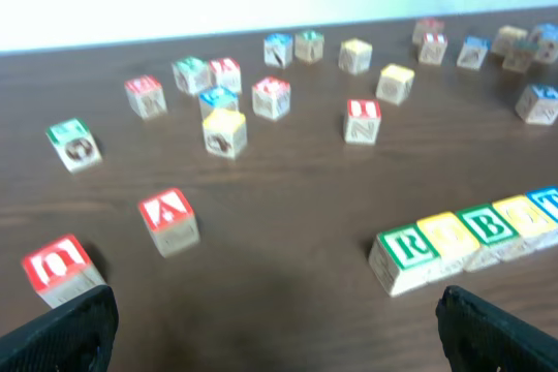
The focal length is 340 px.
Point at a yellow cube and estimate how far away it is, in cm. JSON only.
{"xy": [453, 241], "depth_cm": 21.0}
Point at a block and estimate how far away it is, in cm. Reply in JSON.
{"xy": [62, 273], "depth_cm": 19.2}
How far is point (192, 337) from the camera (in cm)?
19.8
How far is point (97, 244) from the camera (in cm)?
24.4
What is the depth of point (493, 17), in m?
0.609
